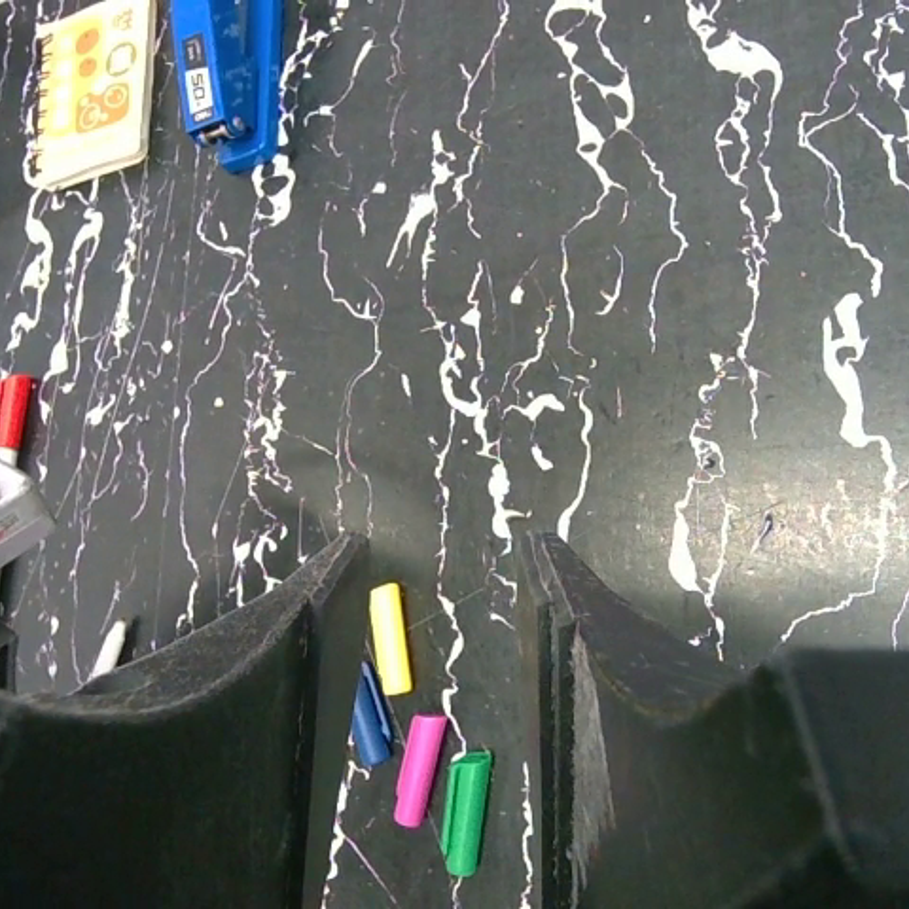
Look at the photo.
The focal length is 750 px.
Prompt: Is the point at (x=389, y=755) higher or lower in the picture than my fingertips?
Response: lower

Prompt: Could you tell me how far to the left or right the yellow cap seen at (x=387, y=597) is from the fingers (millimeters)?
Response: left by 28

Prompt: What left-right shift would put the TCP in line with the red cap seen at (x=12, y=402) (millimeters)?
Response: left by 244

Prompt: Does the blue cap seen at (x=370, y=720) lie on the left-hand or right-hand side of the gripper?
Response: left

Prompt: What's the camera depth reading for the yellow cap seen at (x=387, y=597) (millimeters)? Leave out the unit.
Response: 294

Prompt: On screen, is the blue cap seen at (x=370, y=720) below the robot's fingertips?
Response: yes

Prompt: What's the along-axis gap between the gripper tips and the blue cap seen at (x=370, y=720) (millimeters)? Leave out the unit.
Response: 25

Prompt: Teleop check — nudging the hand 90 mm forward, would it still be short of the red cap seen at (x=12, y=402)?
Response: yes

